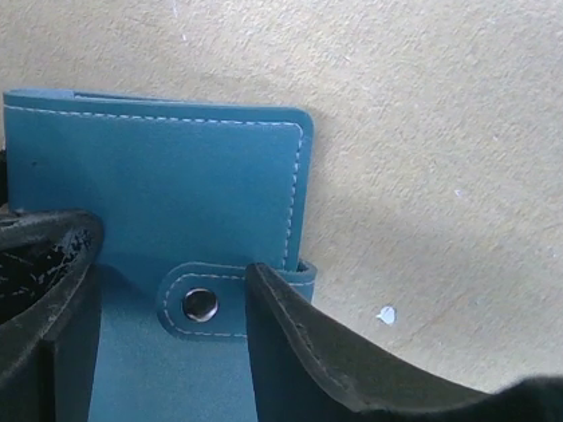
### From this vantage point, how far off is the card holder near (162, 173)?
Approximately 0.144 m.

### distance camera pixel (259, 338)
Approximately 0.130 m.

### Distance of pixel (511, 12) from the lens?
Approximately 0.144 m.

### camera to pixel (192, 178) distance pls
Approximately 0.145 m.

### Find the depth of pixel (484, 176).
Approximately 0.159 m.

### Depth of pixel (325, 14) from the viewer?
Approximately 0.144 m.

